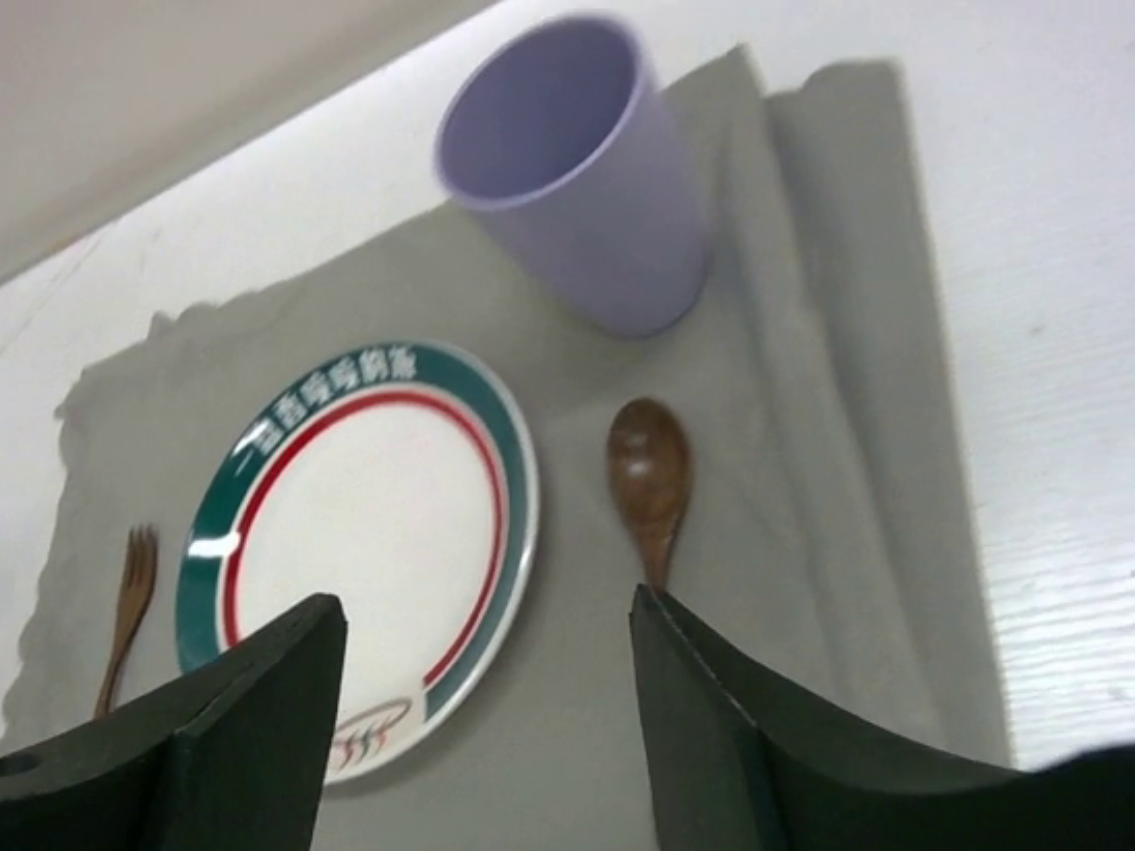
The wooden fork at (141, 553) or the cup at (560, 150): which one is farther away from the camera?
wooden fork
In the actual world, the wooden fork at (141, 553) is how far from the cup at (560, 150)? Give it in centimetres. Round it.
32
Before the grasp: does the cup at (560, 150) fit within a 4.6 cm grip aperture? (Y/N)
N
How big is the cup at (560, 150) along its longest side? Give it in centimetres. Round it.
12
